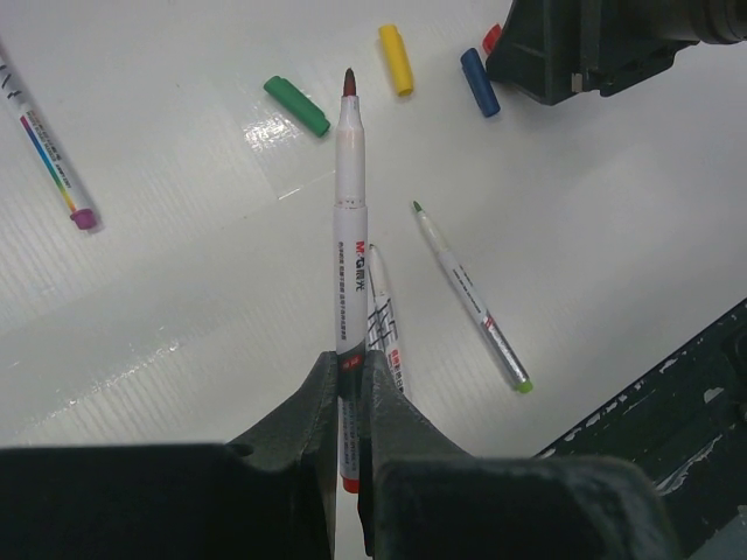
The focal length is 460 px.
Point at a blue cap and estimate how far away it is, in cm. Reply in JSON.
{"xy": [473, 67], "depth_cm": 28.3}
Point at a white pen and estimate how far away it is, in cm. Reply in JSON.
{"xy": [460, 280], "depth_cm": 27.4}
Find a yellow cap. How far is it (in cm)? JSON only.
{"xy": [392, 43], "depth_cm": 27.4}
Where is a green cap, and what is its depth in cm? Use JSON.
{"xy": [288, 96], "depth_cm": 25.8}
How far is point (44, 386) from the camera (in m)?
0.228
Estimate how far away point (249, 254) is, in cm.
25.5
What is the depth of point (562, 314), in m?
0.295
